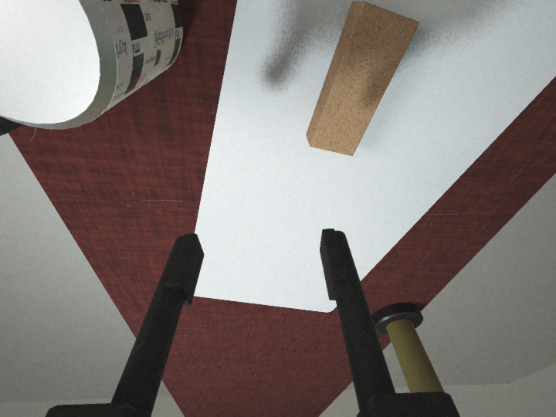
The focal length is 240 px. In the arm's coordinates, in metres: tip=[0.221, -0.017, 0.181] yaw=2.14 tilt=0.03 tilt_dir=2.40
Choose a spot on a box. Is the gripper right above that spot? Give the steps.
Box: pixel (358, 76)
Where the gripper would land: (260, 140)
Error right in the image: about 0.073 m
Error up in the image: about 0.055 m
Image right, in the arm's axes = (cos(yaw), sin(yaw)) = (cos(2.14), sin(2.14)) = (-0.539, 0.842)
Image up, in the arm's axes = (-sin(yaw), cos(yaw)) = (-0.842, -0.539)
Move = error right * image right + error up * image up = 0.073 * (-0.539, 0.842) + 0.055 * (-0.842, -0.539) = (-0.086, 0.032) m
Target = tip + move = (0.221, -0.017) + (-0.086, 0.032) = (0.135, 0.015) m
Distance to move = sqrt((-0.086)^2 + 0.032^2) = 0.092 m
Lined up (within 0.02 m)? 0.092 >= 0.02, so no
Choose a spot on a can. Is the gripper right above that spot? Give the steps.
Can: pixel (81, 55)
Where the gripper would land: (260, 140)
Error right in the image: about -0.058 m
Error up in the image: about 0.084 m
Image right, in the arm's axes = (cos(yaw), sin(yaw)) = (cos(2.14), sin(2.14)) = (-0.539, 0.842)
Image up, in the arm's axes = (-sin(yaw), cos(yaw)) = (-0.842, -0.539)
Move = error right * image right + error up * image up = -0.058 * (-0.539, 0.842) + 0.084 * (-0.842, -0.539) = (-0.039, -0.094) m
Target = tip + move = (0.221, -0.017) + (-0.039, -0.094) = (0.182, -0.111) m
Distance to move = sqrt((-0.039)^2 + (-0.094)^2) = 0.102 m
Lined up (within 0.02 m)? 0.102 >= 0.02, so no
